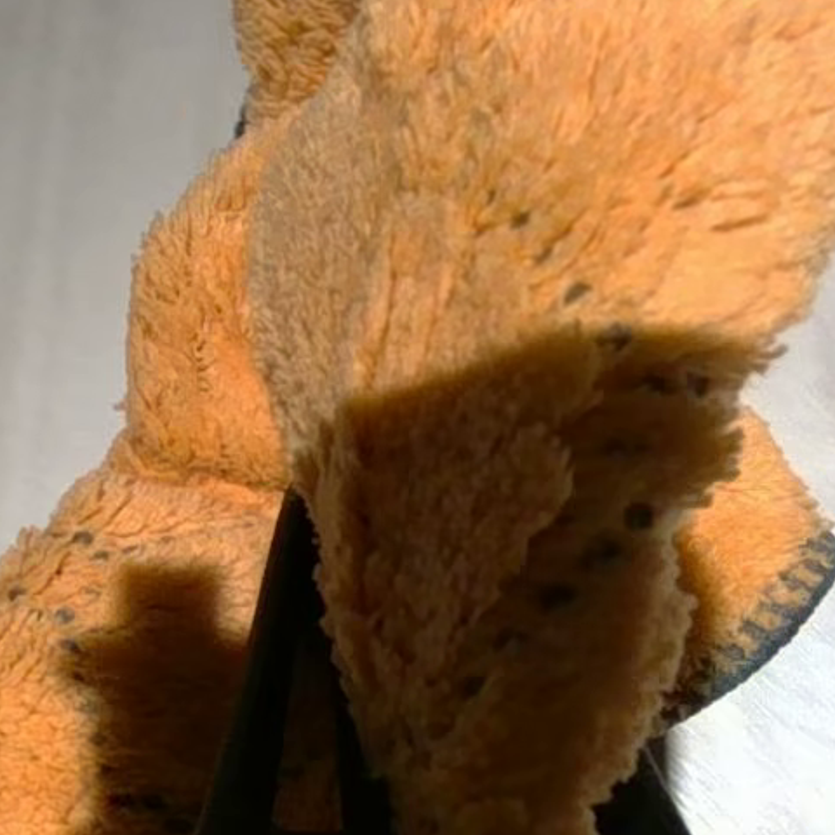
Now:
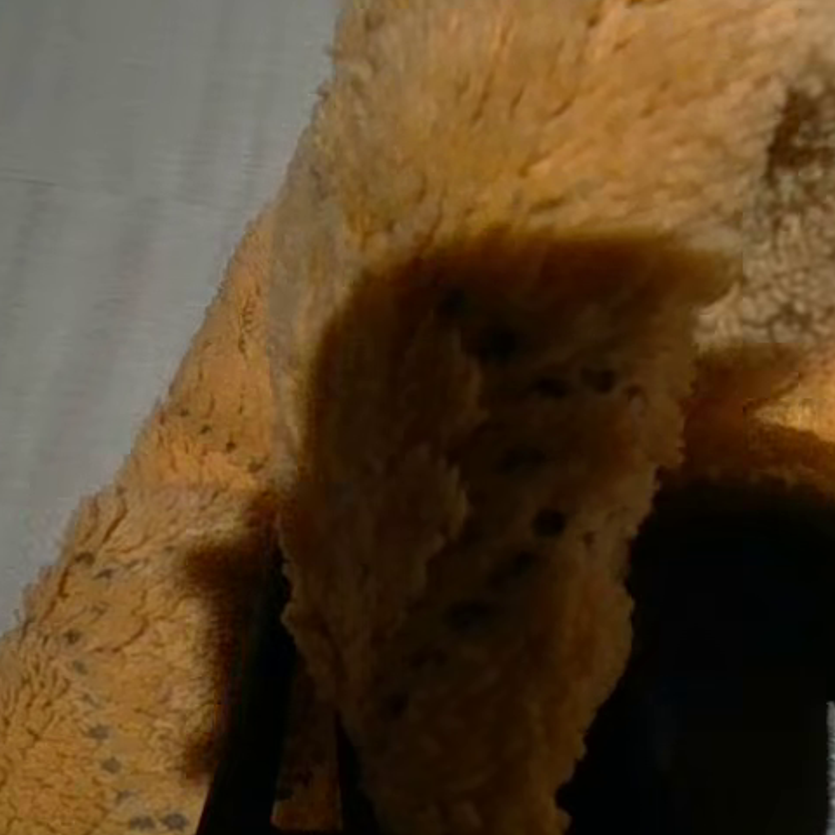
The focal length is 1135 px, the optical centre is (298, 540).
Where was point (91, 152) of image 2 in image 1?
out of view
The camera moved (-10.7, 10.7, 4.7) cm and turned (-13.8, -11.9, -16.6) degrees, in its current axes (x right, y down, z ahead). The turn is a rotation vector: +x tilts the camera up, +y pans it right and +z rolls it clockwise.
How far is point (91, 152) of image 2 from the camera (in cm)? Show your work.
Match in image 1: out of view, so can't triangulate
Depth by eye ≈ 14.0 cm
